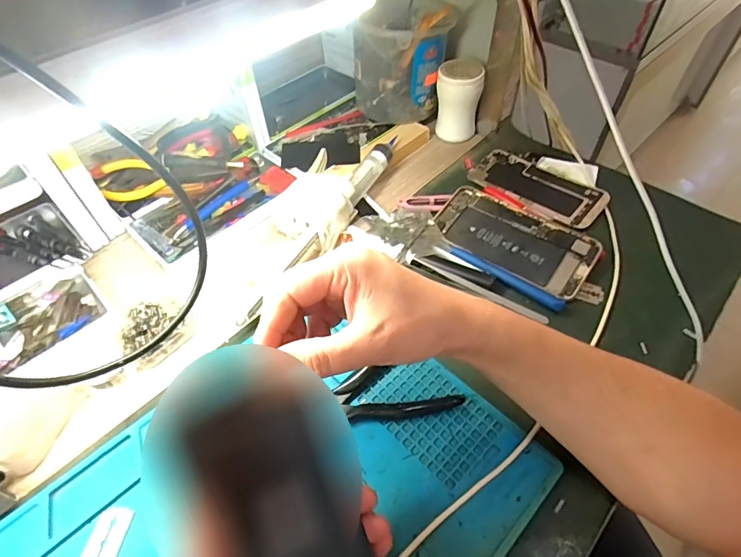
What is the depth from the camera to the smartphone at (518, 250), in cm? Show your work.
Opposite edges: (446, 203), (587, 276)
True size across the line of sight ≈ 16.1 cm
Apparent size = sqrt((587 - 446)^2 + (276 - 203)^2) = 159 px
Focal length ≈ 440 px
Distance = focal length * true size / apparent size = 440 * 16.1 / 159 = 44.6 cm
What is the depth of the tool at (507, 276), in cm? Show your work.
Opposite edges: (449, 249), (563, 309)
True size across the line of sight ≈ 12.2 cm
Apparent size = sqrt((563 - 449)^2 + (309 - 249)^2) = 129 px
Distance = focal length * true size / apparent size = 440 * 12.2 / 129 = 41.6 cm
